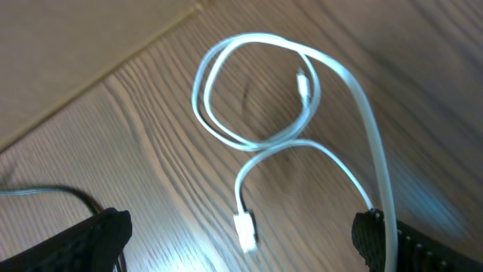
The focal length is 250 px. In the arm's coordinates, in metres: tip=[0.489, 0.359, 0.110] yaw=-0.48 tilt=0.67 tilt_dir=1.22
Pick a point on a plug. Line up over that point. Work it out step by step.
Plug: pixel (244, 220)
Spot straight below the gripper: (255, 204)
Gap right in the image ≈ -0.009 m
Gap up in the image ≈ -0.013 m
Image right, in the arm's axes = (cos(yaw), sin(yaw)) = (cos(-0.48), sin(-0.48)) = (0.887, -0.462)
Image up, in the arm's axes = (-sin(yaw), cos(yaw)) = (0.462, 0.887)
Move = gap right · image right + gap up · image up = -0.009 · (0.887, -0.462) + (-0.013) · (0.462, 0.887) = (-0.014, -0.007) m
Goal = tip + move = (0.489, 0.359) + (-0.014, -0.007) = (0.475, 0.352) m
Length of the move = √((-0.014)² + (-0.007)²) = 0.016 m
Lined up before moving (within 0.02 m)? 0.016 < 0.02, so yes
